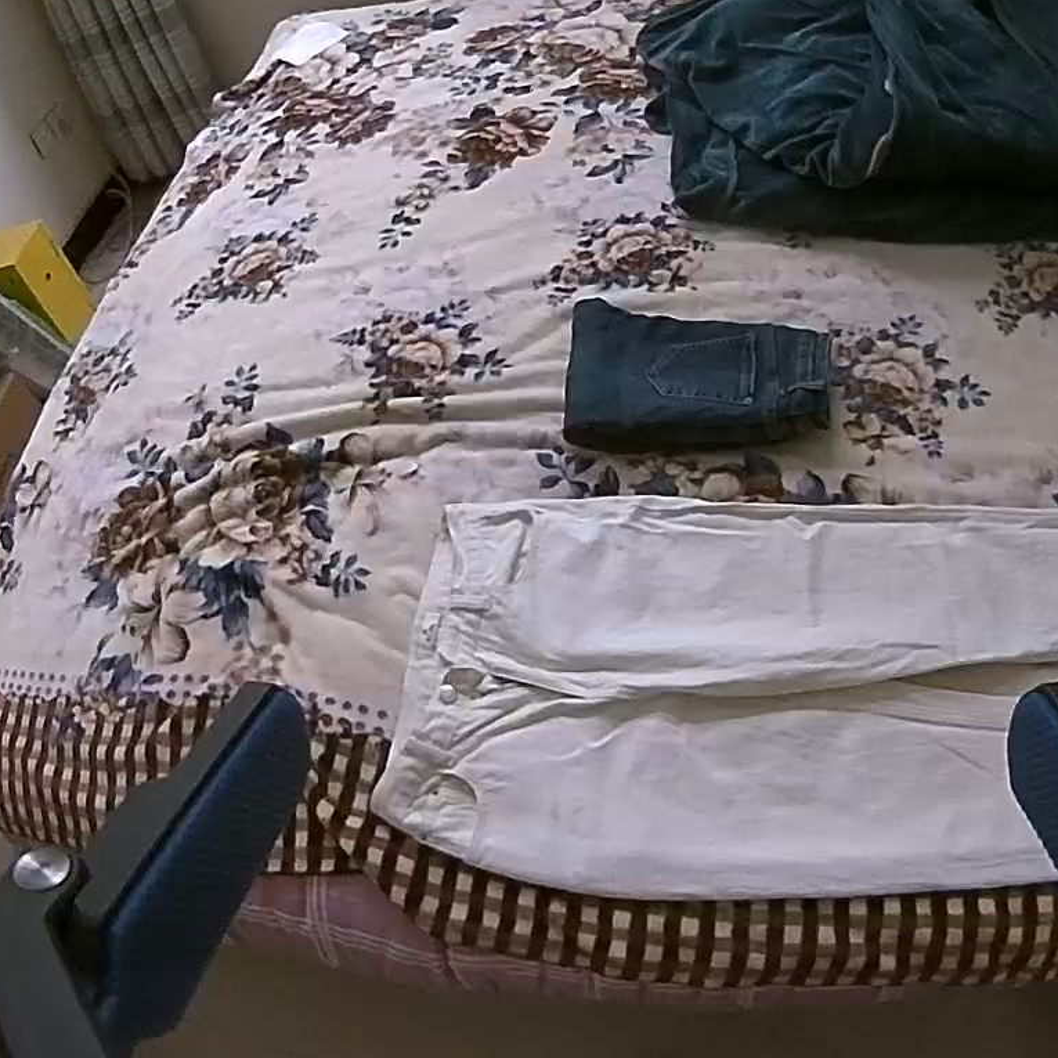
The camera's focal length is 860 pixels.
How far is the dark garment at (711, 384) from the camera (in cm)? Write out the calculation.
Actual span: about 18.2 cm
Edge pixels: (567, 370), (827, 396)
Span in pixels = sqrt((827 - 567)^2 + (396 - 370)^2) = 261 px
Depth = focal length * actual span / span in pixels = 860 * 18.2 / 261 = 60.0 cm
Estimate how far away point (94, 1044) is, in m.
0.05
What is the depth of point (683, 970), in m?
0.40
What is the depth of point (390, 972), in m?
0.42
